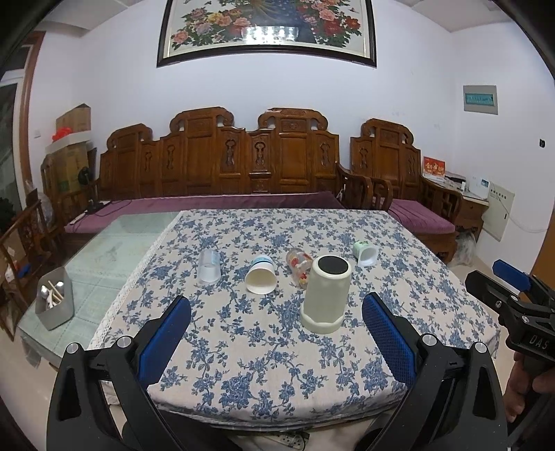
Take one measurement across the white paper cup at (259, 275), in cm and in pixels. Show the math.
True size ≈ 6.8 cm
Endpoints: (245, 278), (275, 272)
Size in pixels = √((275 − 245)² + (278 − 272)²) = 31 px
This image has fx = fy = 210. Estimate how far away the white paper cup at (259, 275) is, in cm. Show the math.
Distance = focal length × true size ÷ size in pixels = 210 × 6.8 ÷ 31 = 46.1 cm
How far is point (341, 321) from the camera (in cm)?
37.5
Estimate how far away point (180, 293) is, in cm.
45.5
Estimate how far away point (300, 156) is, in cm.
150.6
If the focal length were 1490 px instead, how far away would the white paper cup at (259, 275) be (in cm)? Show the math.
Distance = focal length × true size ÷ size in pixels = 1490 × 6.8 ÷ 31 = 326.8 cm
